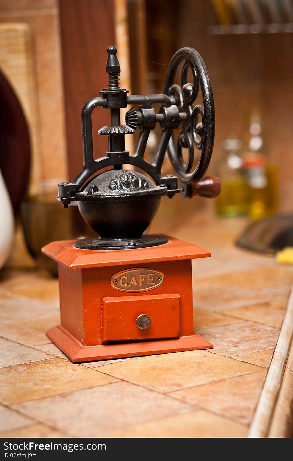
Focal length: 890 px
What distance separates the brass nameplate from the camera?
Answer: 74.5 cm.
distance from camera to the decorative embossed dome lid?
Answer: 74.7 cm.
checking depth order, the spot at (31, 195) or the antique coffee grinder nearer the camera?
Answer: The antique coffee grinder.
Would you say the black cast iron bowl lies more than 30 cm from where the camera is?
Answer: Yes.
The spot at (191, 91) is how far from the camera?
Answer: 76.3 cm.
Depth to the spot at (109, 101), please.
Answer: 75.4 cm.
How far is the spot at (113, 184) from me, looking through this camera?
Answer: 74.7 cm.
